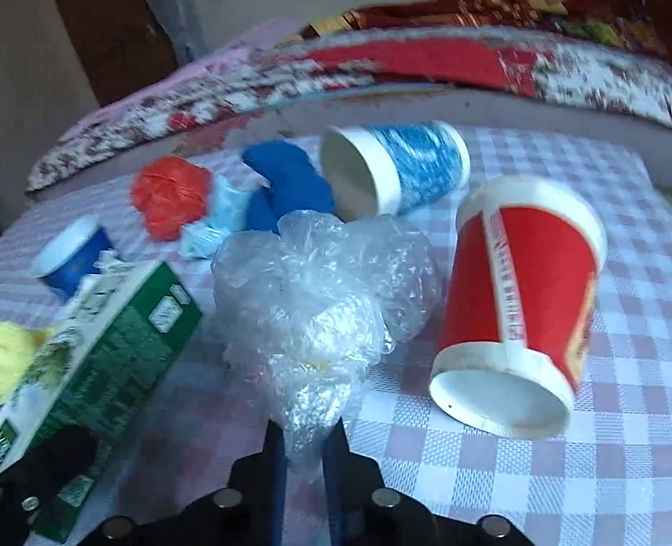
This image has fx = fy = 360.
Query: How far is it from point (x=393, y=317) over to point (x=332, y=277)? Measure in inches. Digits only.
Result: 1.0
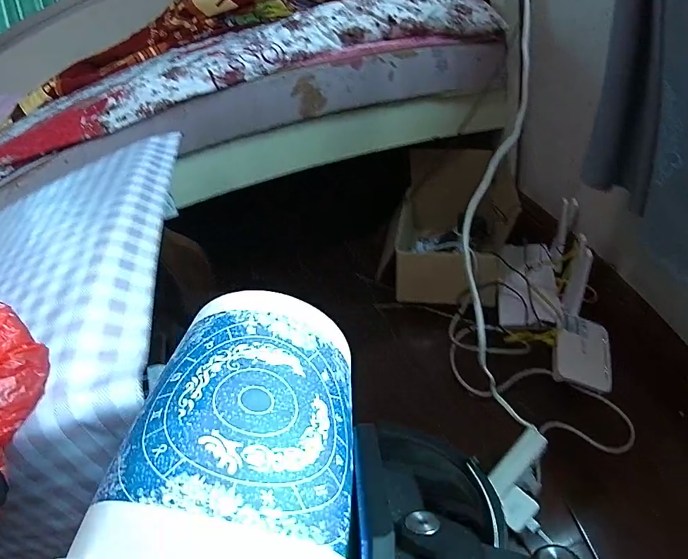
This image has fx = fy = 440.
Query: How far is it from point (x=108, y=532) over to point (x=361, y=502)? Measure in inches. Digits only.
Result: 2.0
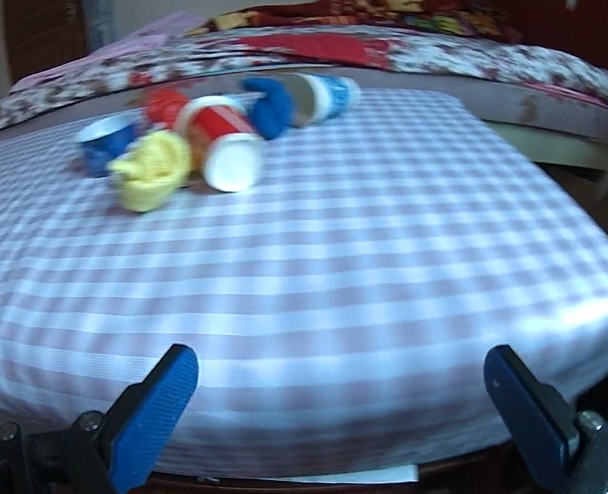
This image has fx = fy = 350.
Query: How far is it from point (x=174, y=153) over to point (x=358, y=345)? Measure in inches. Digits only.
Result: 7.5
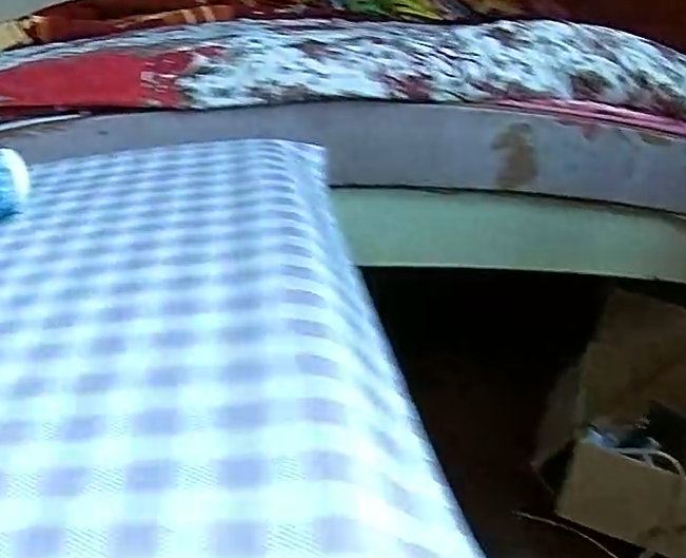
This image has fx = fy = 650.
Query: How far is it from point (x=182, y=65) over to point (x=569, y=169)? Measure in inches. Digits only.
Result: 17.4
